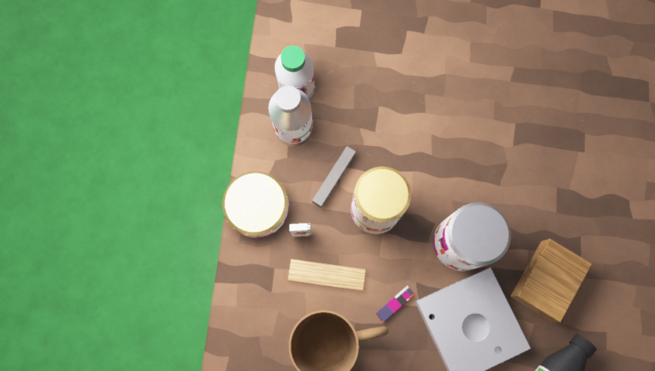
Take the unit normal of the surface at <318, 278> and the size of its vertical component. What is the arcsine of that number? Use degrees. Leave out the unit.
90
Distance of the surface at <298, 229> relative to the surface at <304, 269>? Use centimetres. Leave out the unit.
7
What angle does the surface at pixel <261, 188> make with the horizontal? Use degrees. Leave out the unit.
0
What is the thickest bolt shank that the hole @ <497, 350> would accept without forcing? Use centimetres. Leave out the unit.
1
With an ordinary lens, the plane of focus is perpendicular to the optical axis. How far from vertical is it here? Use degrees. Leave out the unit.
79
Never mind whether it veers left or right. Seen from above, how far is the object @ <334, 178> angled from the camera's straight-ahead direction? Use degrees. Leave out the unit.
33
